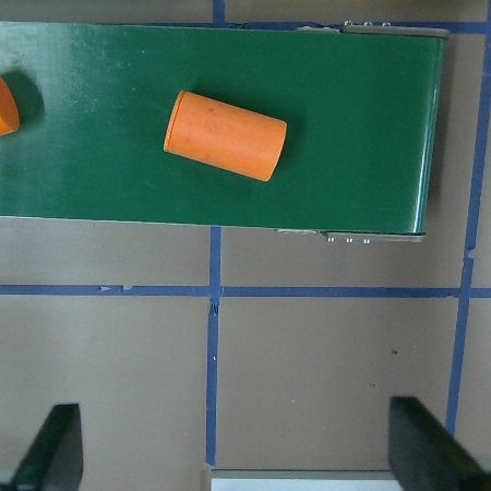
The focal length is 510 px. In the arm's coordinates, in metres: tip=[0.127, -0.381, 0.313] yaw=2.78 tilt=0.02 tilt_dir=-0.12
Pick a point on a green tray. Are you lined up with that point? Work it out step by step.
Green tray: at (96, 87)
Going straight down, the gripper lands at: (215, 250)
Offset right in the picture ≈ -0.089 m
Offset up in the picture ≈ 0.140 m
Picture right, in the arm's axes = (cos(yaw), sin(yaw)) = (cos(2.78), sin(2.78)) = (-0.935, 0.354)
Picture up, in the arm's axes = (-sin(yaw), cos(yaw)) = (-0.354, -0.935)
Move = offset right × picture right + offset up × picture up = -0.089 × (-0.935, 0.354) + 0.140 × (-0.354, -0.935) = (0.034, -0.162) m
New position = tip + move = (0.127, -0.381) + (0.034, -0.162) = (0.161, -0.543) m
Length of the move = √(0.034² + (-0.162)²) = 0.166 m
Lined up (within 0.02 m)? 0.166 ≥ 0.02, so no
